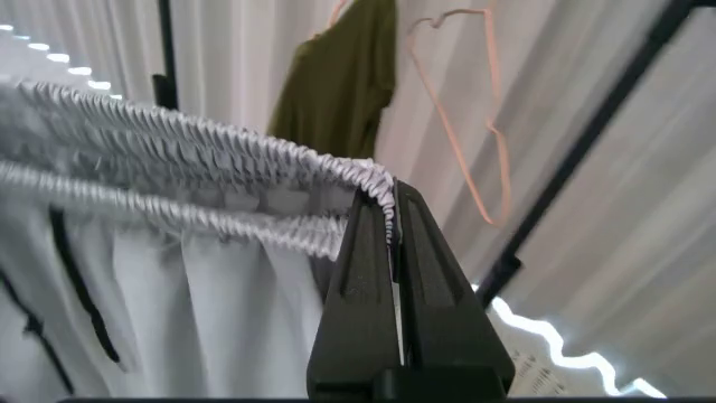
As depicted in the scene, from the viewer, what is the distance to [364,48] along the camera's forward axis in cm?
58.1

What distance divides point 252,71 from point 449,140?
846 millimetres

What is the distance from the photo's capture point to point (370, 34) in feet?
1.91

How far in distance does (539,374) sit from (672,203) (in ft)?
2.03

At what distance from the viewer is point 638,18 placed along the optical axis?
0.81m

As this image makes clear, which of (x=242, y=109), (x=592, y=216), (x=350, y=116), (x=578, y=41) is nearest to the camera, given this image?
(x=350, y=116)

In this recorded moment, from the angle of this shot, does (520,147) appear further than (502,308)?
No

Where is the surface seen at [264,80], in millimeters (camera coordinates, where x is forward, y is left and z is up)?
(1449, 360, 481)

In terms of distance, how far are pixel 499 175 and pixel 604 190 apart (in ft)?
0.95

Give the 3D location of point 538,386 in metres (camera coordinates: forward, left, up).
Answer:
(0.751, -0.383, -0.388)

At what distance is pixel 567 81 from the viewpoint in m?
0.94

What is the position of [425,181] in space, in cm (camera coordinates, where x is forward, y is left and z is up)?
(133.7, -25.9, 6.9)

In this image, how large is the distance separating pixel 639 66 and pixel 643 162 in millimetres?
700

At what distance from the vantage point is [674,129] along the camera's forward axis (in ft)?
2.89

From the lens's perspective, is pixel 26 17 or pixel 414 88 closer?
pixel 414 88

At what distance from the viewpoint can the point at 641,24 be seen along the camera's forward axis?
80.6 centimetres

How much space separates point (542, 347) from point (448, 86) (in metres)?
1.00

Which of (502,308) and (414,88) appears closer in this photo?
(414,88)

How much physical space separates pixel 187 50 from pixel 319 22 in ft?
2.28

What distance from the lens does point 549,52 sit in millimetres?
932

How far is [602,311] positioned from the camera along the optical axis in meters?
1.19

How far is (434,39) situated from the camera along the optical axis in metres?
1.07

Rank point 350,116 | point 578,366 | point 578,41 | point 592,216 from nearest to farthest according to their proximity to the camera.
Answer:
point 350,116 < point 578,41 < point 592,216 < point 578,366
